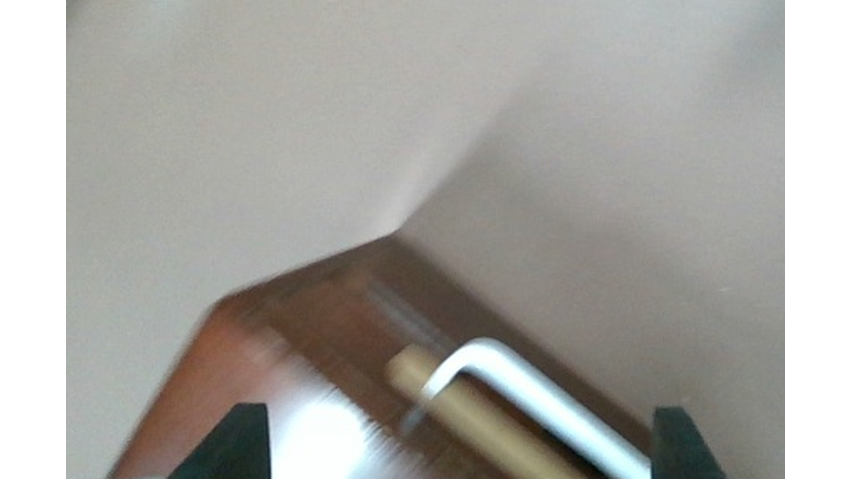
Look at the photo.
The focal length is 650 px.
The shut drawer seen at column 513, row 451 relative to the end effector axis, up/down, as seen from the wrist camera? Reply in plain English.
Aligning the fingers with the shut drawer seen at column 513, row 451, as seen in the wrist camera, takes a vertical move of 67 mm down.
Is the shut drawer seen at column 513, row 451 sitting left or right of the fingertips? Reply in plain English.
In this image, the shut drawer seen at column 513, row 451 sits on the gripper's right.
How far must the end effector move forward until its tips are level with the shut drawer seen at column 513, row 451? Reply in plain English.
The remaining forward travel before the fingers are even with the shut drawer seen at column 513, row 451 is 129 mm.
